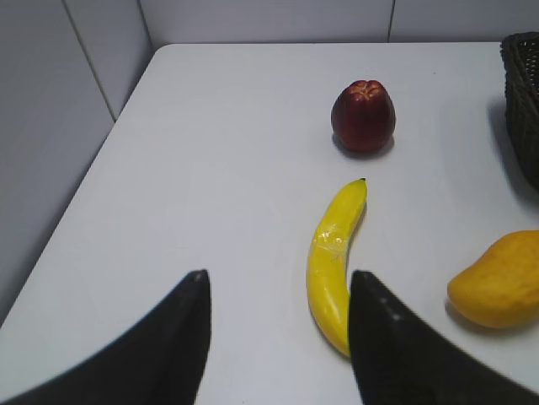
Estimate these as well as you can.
Q1. Where does the banana located at (334, 264) sit laterally compared with the fingertips? Say it as you would aloud.
A1. two inches to the right

